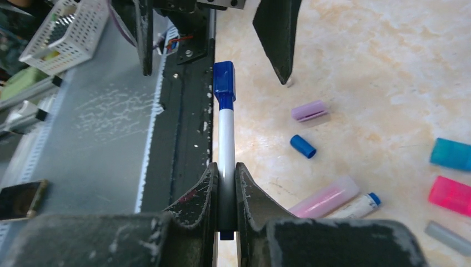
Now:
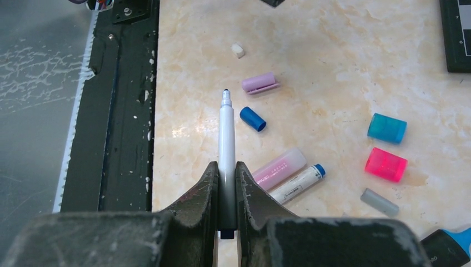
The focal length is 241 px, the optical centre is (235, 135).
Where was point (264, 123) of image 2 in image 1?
[314, 150]
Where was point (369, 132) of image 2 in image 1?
[431, 158]
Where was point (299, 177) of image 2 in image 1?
[351, 206]
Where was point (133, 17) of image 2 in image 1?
[193, 57]
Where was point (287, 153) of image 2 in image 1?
[338, 181]
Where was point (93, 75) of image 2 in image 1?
[162, 110]
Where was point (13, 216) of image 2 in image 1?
hidden
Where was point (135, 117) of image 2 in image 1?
[196, 146]
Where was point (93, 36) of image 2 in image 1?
[162, 76]
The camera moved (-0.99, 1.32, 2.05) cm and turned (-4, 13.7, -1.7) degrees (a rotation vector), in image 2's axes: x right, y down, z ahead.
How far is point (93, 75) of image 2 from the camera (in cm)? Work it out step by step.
Same point in image 1: (162, 110)
Lens distortion: small
With the camera's turn undone = (162, 110) rotated by (4, -13.7, 1.7) degrees = (93, 86)
Shift in y = 86 - 75 = 11 px
Pixels from centre = 86 - 135 = -49 px
Depth = (focal length × move down - pixels from centre × move ahead) / shift = (241 × 1.32 - (-49) × 2.05) / 11 = (318.12 - (-100.45)) / 11 = 418.57 / 11 = 38.1 cm
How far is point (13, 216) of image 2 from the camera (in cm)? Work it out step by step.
Same point in image 1: hidden, so can't triangulate
Estimated depth ≈ 30.2 cm
